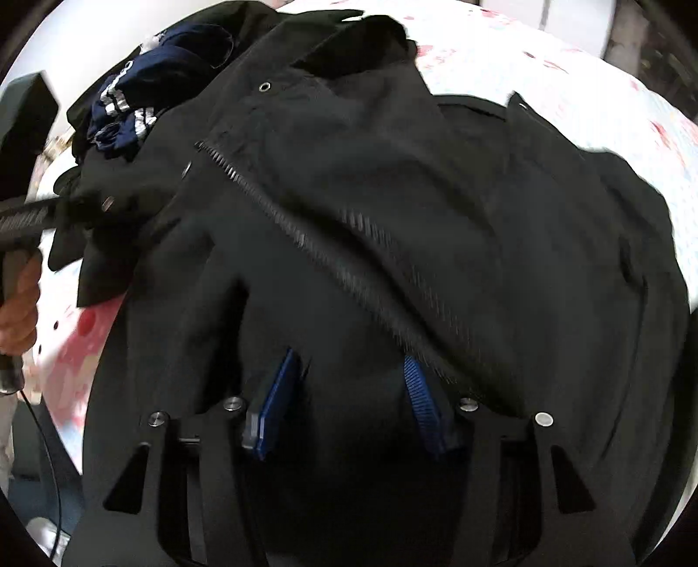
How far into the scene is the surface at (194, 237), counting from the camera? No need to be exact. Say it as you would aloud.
fifteen centimetres
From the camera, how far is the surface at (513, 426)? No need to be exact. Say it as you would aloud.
seven centimetres
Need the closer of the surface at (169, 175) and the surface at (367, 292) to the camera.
the surface at (367, 292)
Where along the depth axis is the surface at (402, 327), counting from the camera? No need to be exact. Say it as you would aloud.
twelve centimetres
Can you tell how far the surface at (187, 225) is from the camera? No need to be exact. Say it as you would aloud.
fifteen centimetres
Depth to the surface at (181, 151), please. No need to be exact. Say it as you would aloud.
sixteen centimetres
